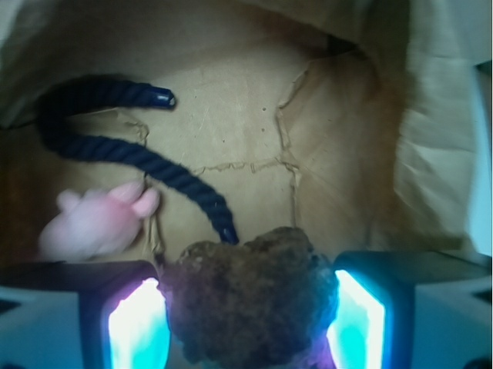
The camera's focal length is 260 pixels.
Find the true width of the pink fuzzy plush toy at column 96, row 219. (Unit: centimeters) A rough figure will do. 4
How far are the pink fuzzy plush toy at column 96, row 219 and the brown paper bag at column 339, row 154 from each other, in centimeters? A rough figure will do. 17
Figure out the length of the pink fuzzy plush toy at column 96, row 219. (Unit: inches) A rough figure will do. 3
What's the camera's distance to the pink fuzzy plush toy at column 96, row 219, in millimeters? 149
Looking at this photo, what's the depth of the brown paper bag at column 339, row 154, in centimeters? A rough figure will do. 18
